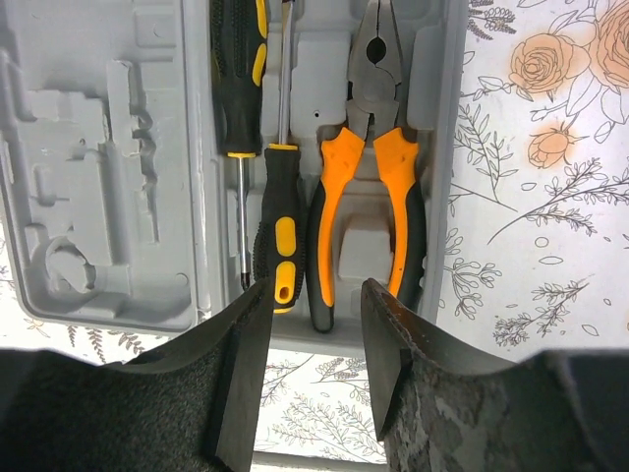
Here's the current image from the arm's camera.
Once the image is turned upside down by a half-turn rotation, is the orange-handled pliers seen at x=374, y=76 on the left or right of the black-and-yellow screwdriver seen at x=239, y=29?
a: right
b: left
Answer: b
Poking the orange-handled pliers seen at x=374, y=76 so it drifts toward the black-and-yellow screwdriver seen at x=239, y=29: right or left side, as the camera sees it?
a: right
b: left
Answer: a
